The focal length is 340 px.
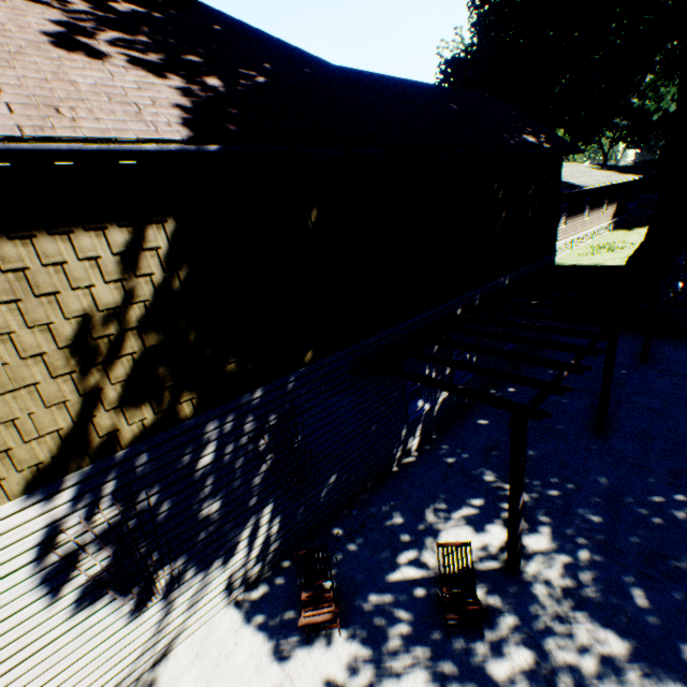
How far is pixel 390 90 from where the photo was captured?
28.2 ft

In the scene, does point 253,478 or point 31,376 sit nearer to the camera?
point 31,376

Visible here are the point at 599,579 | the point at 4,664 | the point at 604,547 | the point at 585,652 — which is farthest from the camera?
the point at 604,547

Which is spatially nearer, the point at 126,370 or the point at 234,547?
the point at 126,370

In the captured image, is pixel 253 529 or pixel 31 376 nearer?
pixel 31 376

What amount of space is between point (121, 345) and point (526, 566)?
7.05 m

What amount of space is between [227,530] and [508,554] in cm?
460

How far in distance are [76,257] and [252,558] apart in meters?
5.42

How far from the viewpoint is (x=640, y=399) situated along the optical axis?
31.4 ft

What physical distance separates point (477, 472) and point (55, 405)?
25.6ft

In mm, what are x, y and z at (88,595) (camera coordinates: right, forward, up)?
(-3267, 4402, -3226)

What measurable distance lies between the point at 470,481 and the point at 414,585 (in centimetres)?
272

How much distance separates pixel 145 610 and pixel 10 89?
6607mm

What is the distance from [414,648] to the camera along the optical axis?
4.91m

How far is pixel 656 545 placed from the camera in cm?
579

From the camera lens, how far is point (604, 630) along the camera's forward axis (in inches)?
189

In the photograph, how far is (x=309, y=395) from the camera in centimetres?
624

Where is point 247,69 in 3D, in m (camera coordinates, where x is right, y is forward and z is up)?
(-1.73, 6.17, 4.93)

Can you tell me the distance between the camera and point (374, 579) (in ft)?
19.5

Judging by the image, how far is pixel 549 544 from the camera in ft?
19.9

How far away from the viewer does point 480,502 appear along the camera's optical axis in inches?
279

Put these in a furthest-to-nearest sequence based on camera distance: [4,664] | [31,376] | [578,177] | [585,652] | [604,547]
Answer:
[578,177]
[604,547]
[585,652]
[4,664]
[31,376]

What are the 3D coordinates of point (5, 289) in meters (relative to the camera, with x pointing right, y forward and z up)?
(-3.36, 3.42, 0.54)
